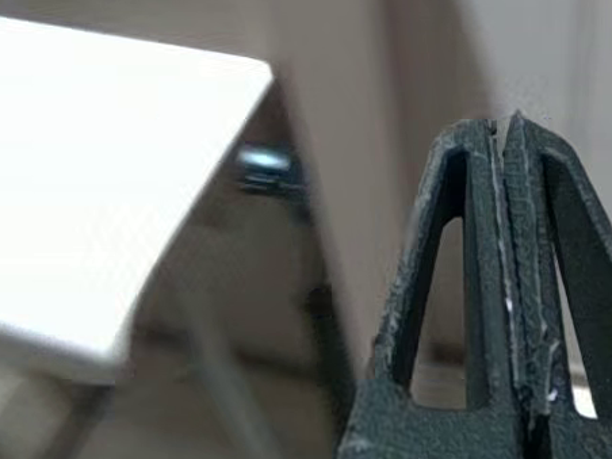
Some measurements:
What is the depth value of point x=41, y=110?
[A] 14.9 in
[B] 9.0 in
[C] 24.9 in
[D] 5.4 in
C

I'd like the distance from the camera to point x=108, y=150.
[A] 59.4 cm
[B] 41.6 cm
A

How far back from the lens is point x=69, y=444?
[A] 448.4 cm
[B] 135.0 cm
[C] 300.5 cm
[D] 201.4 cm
B

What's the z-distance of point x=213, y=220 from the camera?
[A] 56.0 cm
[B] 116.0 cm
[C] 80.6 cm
A

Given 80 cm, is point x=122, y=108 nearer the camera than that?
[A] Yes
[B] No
A

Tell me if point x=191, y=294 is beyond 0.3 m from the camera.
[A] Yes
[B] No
A

